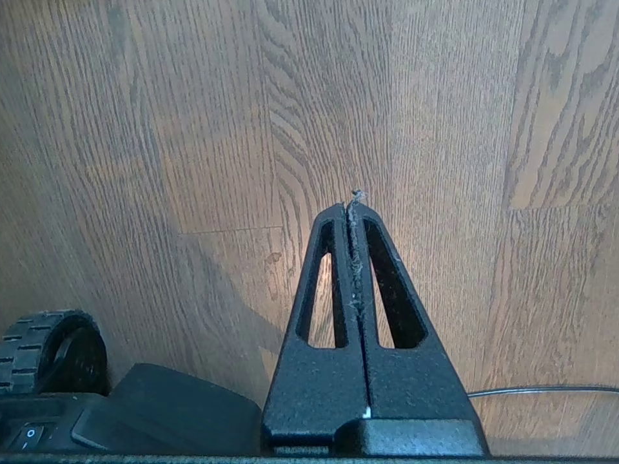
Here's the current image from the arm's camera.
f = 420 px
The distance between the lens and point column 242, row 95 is 425 mm.
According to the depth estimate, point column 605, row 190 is 456 mm from the camera.
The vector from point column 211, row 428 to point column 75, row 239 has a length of 273 mm.
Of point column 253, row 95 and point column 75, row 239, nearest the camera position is point column 253, row 95.
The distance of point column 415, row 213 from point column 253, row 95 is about 217 mm.
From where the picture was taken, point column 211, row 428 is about 468 mm away.
